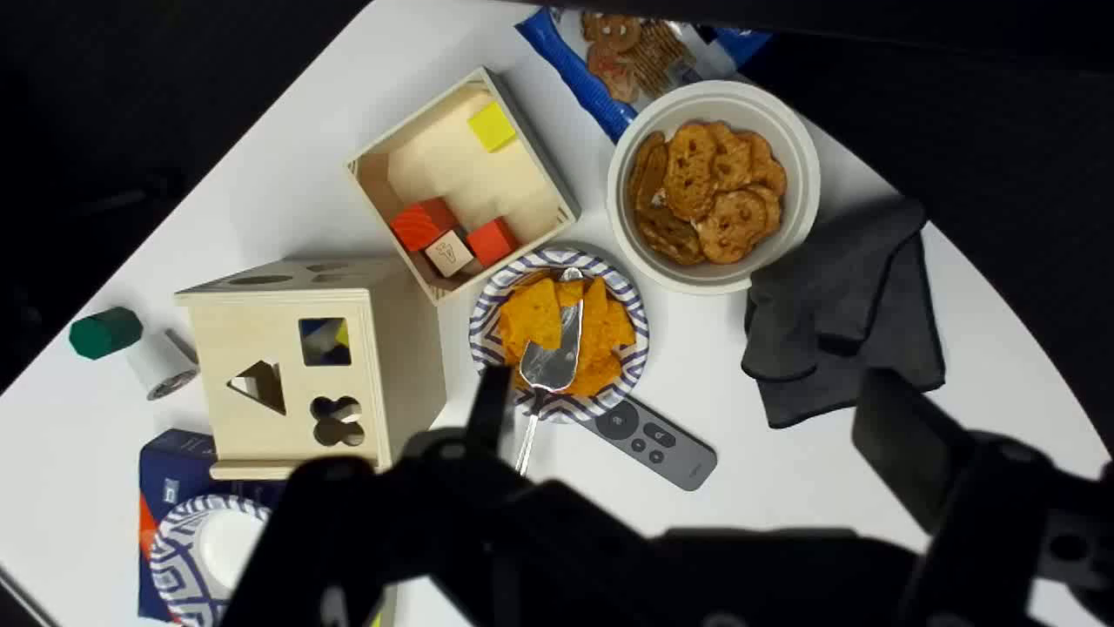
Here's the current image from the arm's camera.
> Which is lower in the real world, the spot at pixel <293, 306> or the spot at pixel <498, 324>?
spot at pixel <498, 324>
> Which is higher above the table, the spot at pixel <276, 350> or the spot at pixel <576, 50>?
spot at pixel <276, 350>
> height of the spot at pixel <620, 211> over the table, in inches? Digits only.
1.9
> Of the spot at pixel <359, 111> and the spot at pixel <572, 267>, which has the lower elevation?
spot at pixel <359, 111>
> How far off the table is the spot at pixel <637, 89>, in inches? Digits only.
0.8
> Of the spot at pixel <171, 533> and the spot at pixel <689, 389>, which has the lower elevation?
spot at pixel <689, 389>
